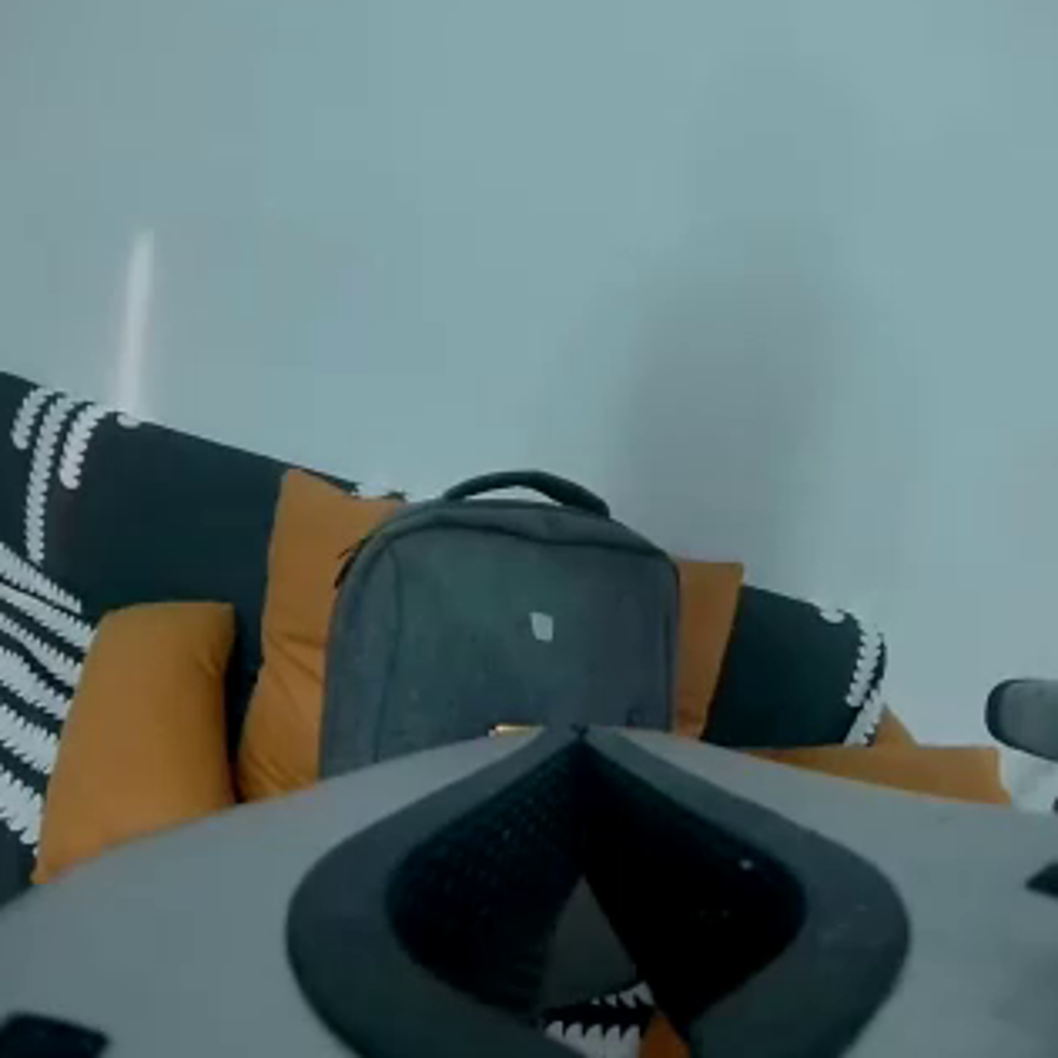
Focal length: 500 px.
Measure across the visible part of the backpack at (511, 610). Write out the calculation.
True size ~ 27.7 cm
Edges: (328, 636), (679, 587)
Size in pixels = sqrt((679 - 328)**2 + (636 - 587)**2) = 354 px
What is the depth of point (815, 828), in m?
0.061
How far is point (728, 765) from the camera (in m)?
0.093
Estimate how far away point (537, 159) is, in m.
0.533
